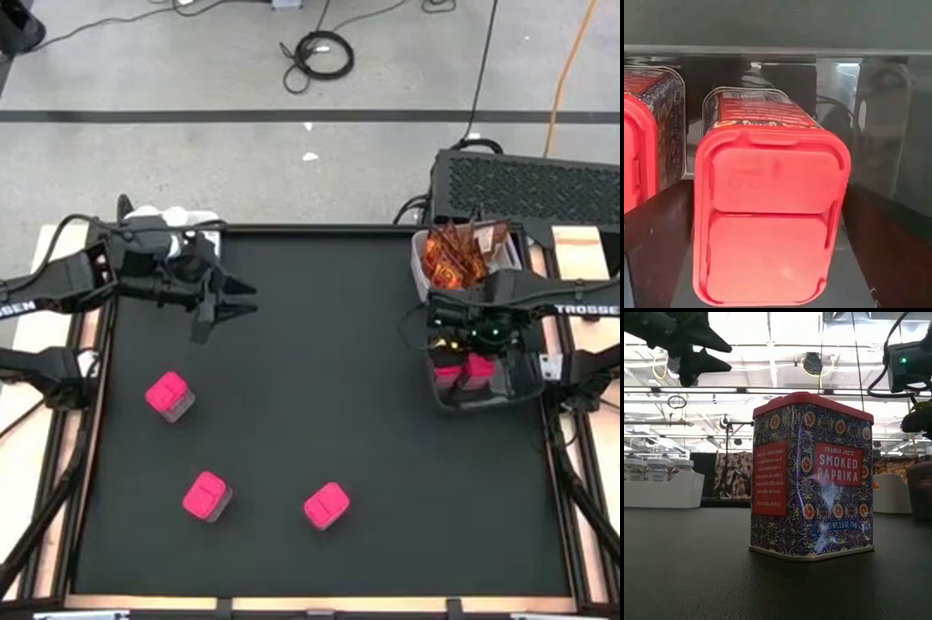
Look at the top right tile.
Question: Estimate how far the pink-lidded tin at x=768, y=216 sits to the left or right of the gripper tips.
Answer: Left by 0.3 centimeters

